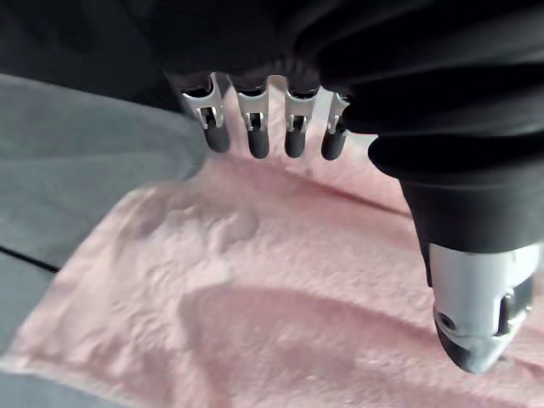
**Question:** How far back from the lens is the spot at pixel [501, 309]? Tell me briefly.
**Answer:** 7.9 cm from the camera.

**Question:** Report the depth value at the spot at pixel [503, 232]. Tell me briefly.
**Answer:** That's 6.2 cm.

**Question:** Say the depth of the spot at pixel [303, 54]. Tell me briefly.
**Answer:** Around 6.5 cm.

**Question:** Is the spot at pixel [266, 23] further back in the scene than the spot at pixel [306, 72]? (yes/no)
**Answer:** No

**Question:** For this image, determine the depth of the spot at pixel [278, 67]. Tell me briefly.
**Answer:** The camera is 7.9 cm from the spot at pixel [278, 67].

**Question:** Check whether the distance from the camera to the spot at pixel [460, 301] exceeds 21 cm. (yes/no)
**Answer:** No

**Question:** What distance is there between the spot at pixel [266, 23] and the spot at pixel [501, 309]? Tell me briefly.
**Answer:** approx 10.5 cm

